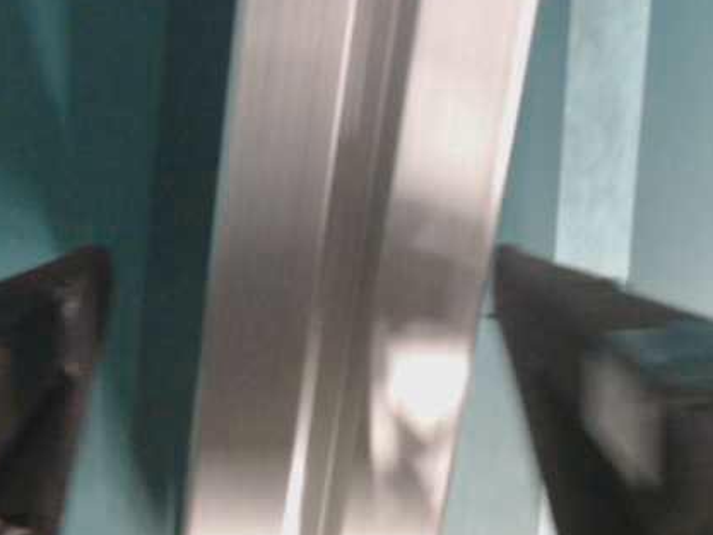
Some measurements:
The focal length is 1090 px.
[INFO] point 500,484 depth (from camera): 18.8 cm
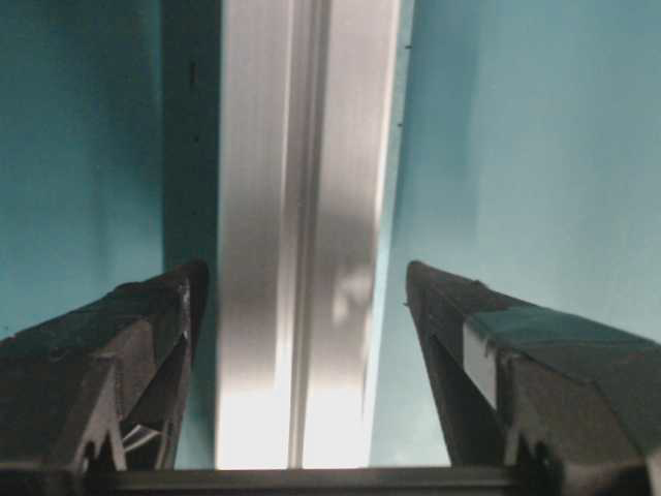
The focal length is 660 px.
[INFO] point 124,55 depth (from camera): 16.7 cm
